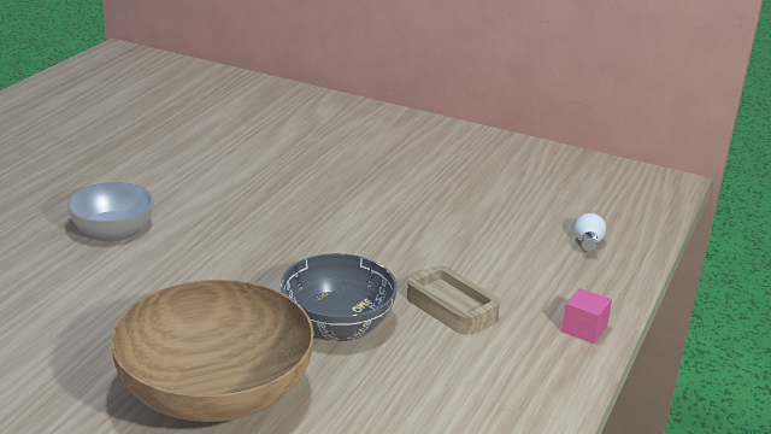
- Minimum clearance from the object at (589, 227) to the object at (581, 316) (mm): 116
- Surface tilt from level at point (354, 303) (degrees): 0
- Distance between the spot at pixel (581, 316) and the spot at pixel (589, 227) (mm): 176
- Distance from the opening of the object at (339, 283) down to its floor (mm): 35
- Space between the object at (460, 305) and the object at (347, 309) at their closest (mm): 27
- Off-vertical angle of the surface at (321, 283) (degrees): 31
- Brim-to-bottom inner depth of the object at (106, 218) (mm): 29
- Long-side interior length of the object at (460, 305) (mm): 73
